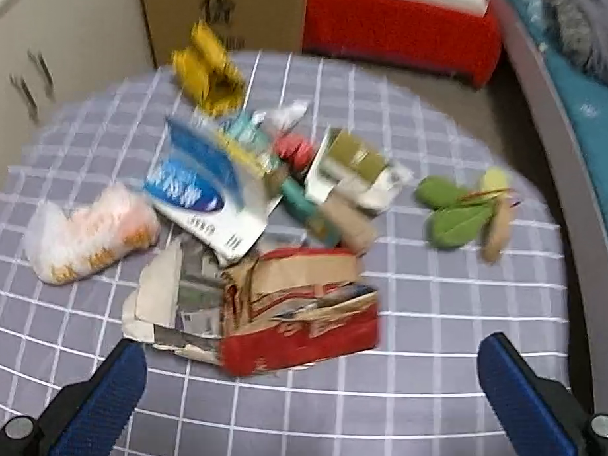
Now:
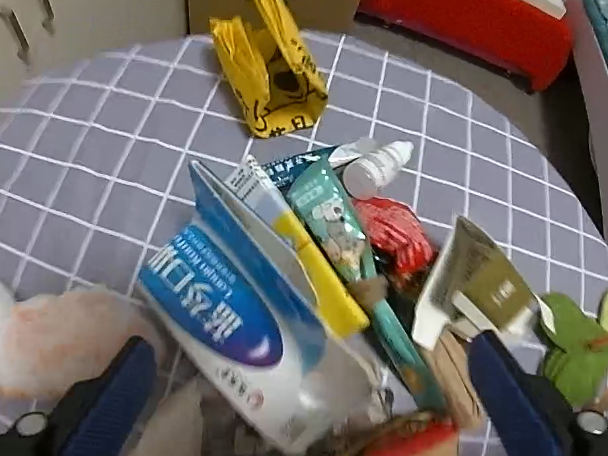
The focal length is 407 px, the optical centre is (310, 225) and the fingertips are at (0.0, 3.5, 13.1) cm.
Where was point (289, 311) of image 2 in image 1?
[227, 184]
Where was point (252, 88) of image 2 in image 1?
[199, 85]
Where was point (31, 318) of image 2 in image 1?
[79, 215]
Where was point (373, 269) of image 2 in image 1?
[279, 162]
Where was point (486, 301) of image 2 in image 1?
[349, 164]
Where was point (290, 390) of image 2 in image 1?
[230, 222]
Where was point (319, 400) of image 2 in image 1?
[247, 225]
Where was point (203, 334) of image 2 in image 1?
[180, 204]
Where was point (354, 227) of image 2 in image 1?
[263, 141]
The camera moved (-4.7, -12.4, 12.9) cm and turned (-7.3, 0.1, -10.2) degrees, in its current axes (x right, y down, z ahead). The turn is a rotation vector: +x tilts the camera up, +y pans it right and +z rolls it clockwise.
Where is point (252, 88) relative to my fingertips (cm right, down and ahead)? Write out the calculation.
In image 1: (199, 85)
Lens distortion: too large to triangulate
Depth ~ 23.2 cm
Right of the camera ~ -3.5 cm
Down from the camera ~ -8.2 cm
From the fingertips = (right, down, depth) - fingertips = (-3.5, -8.2, 23.2) - (0.0, 3.5, 13.1) = (-3.5, -11.7, 10.1) cm
Would the fingertips close on that exact spot? no
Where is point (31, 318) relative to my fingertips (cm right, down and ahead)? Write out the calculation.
In image 1: (79, 215)
Lens distortion: too large to triangulate
Depth ~ 15.9 cm
Right of the camera ~ -13.5 cm
Down from the camera ~ 4.5 cm
From the fingertips = (right, down, depth) - fingertips = (-13.5, 4.5, 15.9) - (0.0, 3.5, 13.1) = (-13.5, 1.0, 2.8) cm
Would the fingertips close on that exact spot? no
